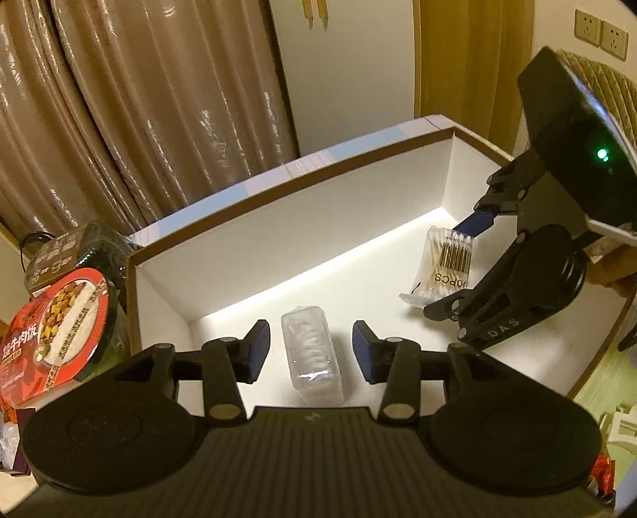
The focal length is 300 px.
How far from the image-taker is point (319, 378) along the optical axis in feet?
0.53

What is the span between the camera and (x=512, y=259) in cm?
14.3

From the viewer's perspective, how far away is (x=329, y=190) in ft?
0.83

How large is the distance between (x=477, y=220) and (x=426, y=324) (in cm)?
10.7

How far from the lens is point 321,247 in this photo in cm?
29.8

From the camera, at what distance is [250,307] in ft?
0.98

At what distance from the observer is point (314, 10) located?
62.2 centimetres

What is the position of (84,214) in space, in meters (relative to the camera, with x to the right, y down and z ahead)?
(-1.041, -0.180, 1.053)

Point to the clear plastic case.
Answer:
(313, 355)

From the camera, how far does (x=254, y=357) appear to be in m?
0.11

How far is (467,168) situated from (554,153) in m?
0.22

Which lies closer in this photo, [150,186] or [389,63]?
[389,63]

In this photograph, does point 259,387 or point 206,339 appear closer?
point 259,387

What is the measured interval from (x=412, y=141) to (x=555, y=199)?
16.1 cm

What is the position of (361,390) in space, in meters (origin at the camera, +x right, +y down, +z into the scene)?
(0.041, 0.114, 0.230)

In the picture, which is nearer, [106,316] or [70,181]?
[106,316]

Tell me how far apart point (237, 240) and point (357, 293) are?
12.8 centimetres

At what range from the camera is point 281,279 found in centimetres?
30.5
